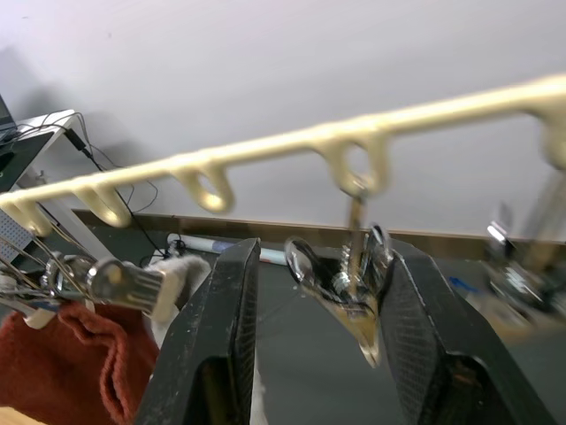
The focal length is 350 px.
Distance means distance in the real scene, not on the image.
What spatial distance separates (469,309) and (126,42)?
0.961 meters

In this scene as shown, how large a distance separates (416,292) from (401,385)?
0.024 meters

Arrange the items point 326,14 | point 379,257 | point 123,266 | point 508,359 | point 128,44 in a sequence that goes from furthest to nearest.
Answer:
point 128,44 > point 326,14 > point 123,266 > point 379,257 > point 508,359

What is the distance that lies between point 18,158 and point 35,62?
289 millimetres

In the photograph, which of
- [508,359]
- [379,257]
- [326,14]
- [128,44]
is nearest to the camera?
[508,359]

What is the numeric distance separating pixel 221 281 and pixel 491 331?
5.3 centimetres

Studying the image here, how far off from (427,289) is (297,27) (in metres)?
0.717

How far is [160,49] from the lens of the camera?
0.810 meters

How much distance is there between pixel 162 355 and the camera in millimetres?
62

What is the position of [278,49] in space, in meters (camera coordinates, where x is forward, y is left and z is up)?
(0.724, 0.012, 0.337)

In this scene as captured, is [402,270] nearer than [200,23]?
Yes

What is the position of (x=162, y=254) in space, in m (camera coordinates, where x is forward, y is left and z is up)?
(1.282, 0.452, -0.166)

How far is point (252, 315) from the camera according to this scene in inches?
3.05

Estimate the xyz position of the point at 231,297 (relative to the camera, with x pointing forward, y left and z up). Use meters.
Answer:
(0.070, 0.011, -0.018)

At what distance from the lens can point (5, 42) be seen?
0.926 meters

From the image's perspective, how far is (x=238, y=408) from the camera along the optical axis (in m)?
0.065

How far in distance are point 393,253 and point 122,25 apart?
3.045 ft

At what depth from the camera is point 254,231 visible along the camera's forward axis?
1.208 metres

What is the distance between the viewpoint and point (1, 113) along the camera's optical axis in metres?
0.957

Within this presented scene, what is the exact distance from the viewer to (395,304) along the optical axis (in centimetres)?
8.2

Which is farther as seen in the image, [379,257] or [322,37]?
[322,37]

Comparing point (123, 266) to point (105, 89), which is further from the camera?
point (105, 89)

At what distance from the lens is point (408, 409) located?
7.4cm
